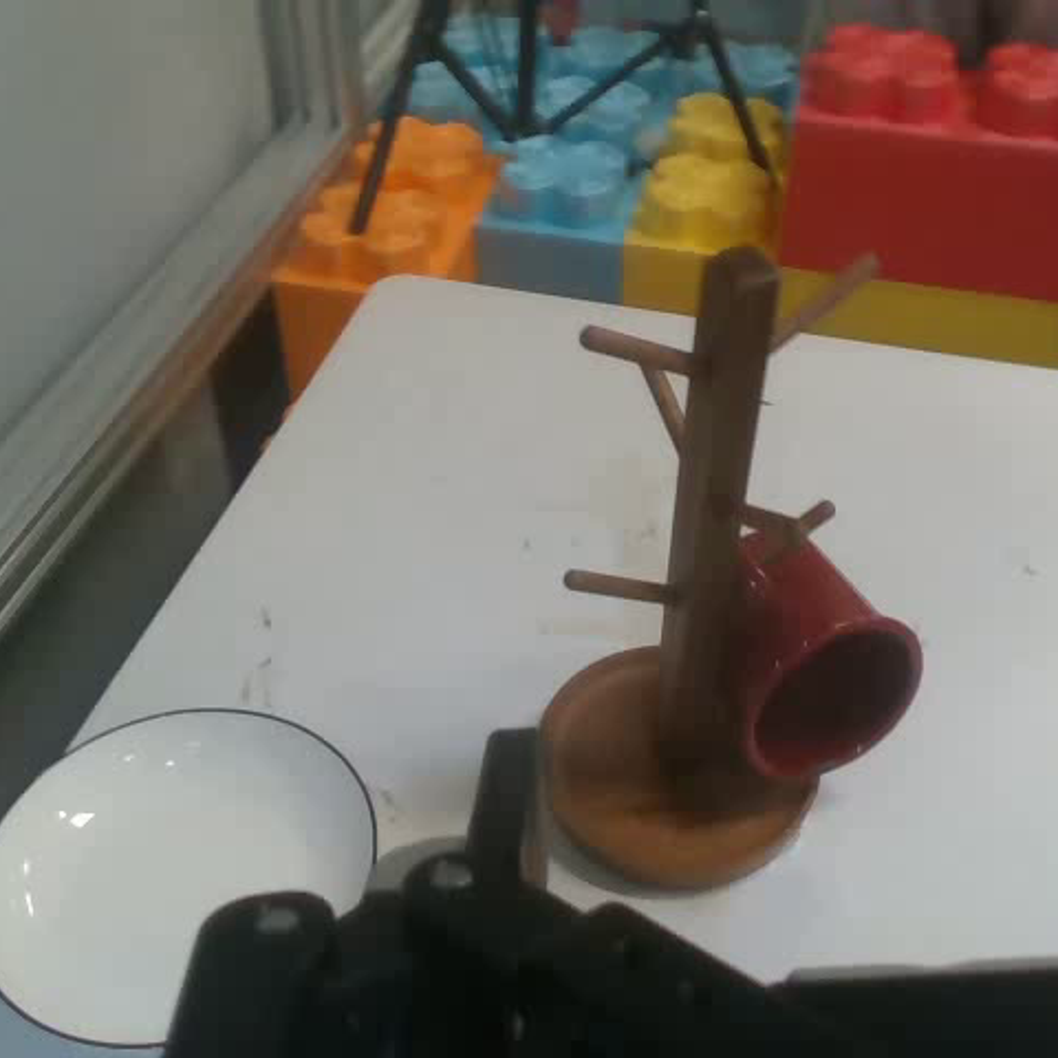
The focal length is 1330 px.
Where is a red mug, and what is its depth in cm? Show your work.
Pixel: (840, 706)
Opposite edges: (818, 773), (835, 569)
Size in pixels = √((835 - 818)² + (773 - 569)²) = 205 px
Real size ≈ 10.2 cm
Distance from the camera = focal length · real size / size in pixels = 1330 · 10.2 / 205 = 66.2 cm
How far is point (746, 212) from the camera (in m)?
1.281
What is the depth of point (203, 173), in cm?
123.4
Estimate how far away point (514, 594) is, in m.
0.801
